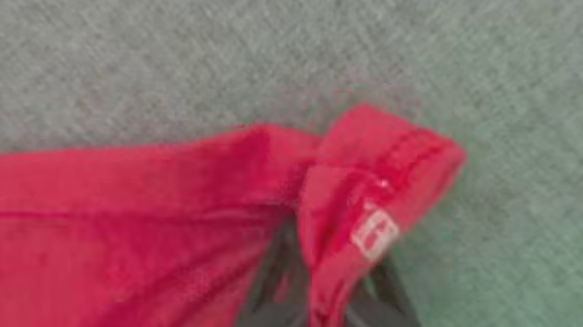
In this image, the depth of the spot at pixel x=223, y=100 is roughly 10.6 cm.
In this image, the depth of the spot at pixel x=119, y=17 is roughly 10.7 cm.
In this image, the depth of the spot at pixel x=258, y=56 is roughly 10.5 cm.
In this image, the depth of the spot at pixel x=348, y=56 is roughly 10.4 cm.
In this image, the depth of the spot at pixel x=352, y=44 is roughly 10.4 cm.
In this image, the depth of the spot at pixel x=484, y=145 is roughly 10.3 cm.
